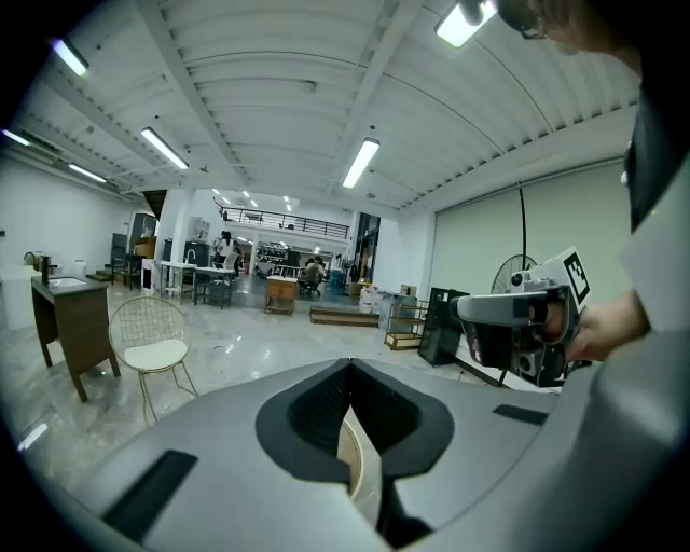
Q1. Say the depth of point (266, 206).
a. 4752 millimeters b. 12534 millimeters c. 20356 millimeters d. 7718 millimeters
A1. a

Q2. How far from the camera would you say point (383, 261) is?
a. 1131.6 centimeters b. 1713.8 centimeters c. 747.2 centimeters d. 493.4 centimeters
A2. d

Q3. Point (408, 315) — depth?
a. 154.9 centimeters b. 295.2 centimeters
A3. b

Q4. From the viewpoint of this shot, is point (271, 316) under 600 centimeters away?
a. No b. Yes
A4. b

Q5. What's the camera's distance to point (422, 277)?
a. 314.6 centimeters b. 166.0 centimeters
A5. a

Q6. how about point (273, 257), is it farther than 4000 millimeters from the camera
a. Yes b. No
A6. a

